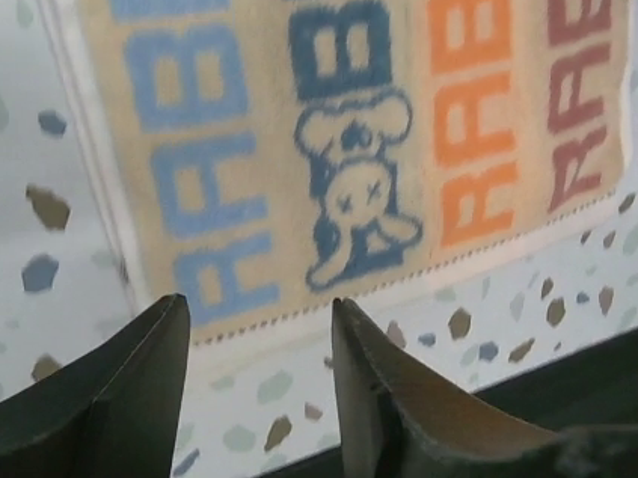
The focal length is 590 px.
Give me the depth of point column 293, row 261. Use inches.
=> ~10.2 in
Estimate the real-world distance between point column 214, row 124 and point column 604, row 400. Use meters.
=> ~0.329 m
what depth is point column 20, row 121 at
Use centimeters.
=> ~19.1 cm
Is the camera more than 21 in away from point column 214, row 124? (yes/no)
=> no
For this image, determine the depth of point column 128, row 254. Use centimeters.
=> ~22.5 cm
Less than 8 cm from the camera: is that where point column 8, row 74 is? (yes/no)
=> no
